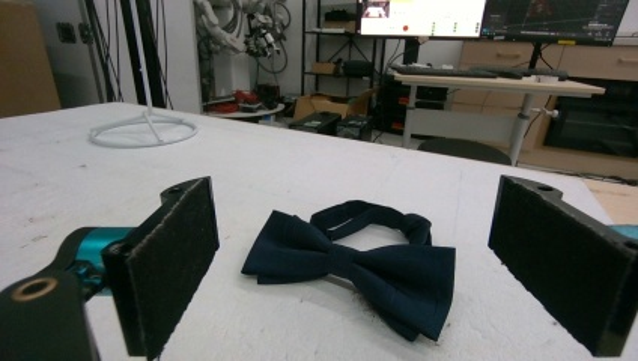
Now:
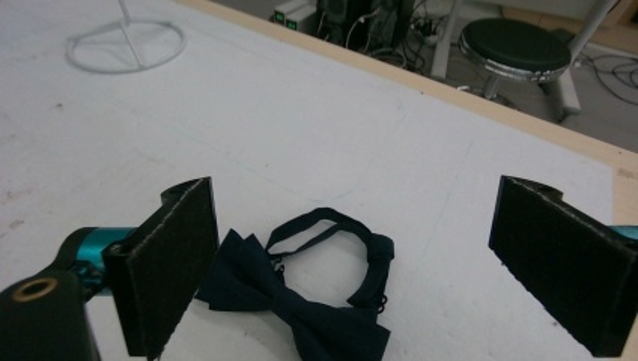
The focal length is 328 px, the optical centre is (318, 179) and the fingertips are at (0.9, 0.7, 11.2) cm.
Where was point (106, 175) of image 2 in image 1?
[132, 203]
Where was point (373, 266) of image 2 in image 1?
[414, 237]
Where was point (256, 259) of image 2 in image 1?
[305, 225]
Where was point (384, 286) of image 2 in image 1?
[430, 242]
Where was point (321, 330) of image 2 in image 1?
[384, 266]
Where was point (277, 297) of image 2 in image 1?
[334, 250]
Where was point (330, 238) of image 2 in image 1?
[363, 229]
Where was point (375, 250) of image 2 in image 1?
[412, 221]
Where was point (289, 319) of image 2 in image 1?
[350, 266]
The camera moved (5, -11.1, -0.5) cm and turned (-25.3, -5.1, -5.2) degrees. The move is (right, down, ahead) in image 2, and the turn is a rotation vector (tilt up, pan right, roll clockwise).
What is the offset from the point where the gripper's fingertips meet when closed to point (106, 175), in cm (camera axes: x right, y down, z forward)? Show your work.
Match in image 1: (132, 203)
Lens distortion: small
With the camera's turn undone = (132, 203) rotated by (25.3, 5.1, 5.2) degrees = (162, 38)
Disparity in y = 38 - 175 = -137 px
Pixels from centre = 38 - 179 = -141 px
Depth = (focal length · move down - pixels from centre · move ahead) / disparity = (328 · (-11.1) - (-141) · (-0.5)) / (-137) = (-3640.8 - 70.5) / (-137) = -3711.3 / (-137) = 27.1 cm
Right of the camera ≈ -17.7 cm
Down from the camera ≈ -0.4 cm
From the fingertips = (right, down, depth) - fingertips = (-17.7, -0.4, 27.1) - (0.9, 0.7, 11.2) = (-18.6, -1.1, 15.9) cm
Between the fingers? no
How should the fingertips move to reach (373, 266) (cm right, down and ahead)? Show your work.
Match in image 1: (414, 237)
Lens distortion: small
With the camera's turn undone = (414, 237) rotated by (25.3, 5.1, 5.2) degrees = (450, 100)
Disparity in y = 100 - 266 = -166 px
Pixels from centre = 100 - 179 = -79 px
Depth = (focal length · move down - pixels from centre · move ahead) / disparity = (328 · (-11.1) - (-79) · (-0.5)) / (-166) = (-3640.8 - 39.5) / (-166) = -3680.3 / (-166) = 22.2 cm
Right of the camera = (x - centre x) · depth / focal length = (373 - 318) · 22.2 / 328 = 3.7 cm
Down from the camera = (y - centre y) · depth / focal length = (266 - 179) · 22.2 / 328 = 5.9 cm
From the fingertips = (right, down, depth) - fingertips = (3.7, 5.9, 22.2) - (0.9, 0.7, 11.2) = (2.8, 5.2, 11.0) cm
Between the fingers? no
